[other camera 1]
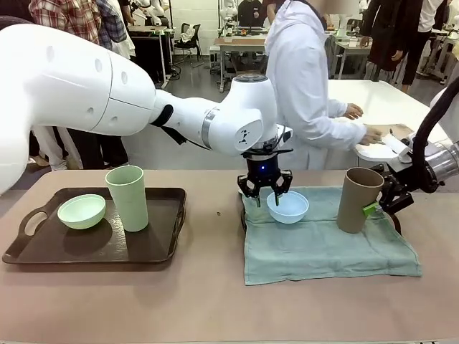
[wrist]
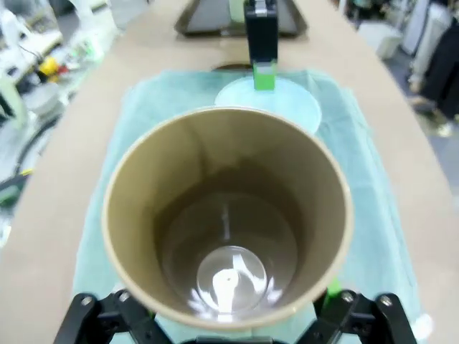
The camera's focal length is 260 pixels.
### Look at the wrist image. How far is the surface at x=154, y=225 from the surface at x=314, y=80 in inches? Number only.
12.7

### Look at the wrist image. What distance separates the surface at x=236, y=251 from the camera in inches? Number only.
6.6

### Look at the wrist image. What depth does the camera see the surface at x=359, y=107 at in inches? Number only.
13.8

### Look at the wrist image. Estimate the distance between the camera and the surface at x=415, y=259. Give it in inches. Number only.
8.8

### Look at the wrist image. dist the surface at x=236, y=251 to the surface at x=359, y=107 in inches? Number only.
11.9

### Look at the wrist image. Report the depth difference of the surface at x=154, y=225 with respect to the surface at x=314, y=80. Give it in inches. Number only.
-8.9

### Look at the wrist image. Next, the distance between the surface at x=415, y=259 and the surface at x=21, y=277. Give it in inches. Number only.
17.6

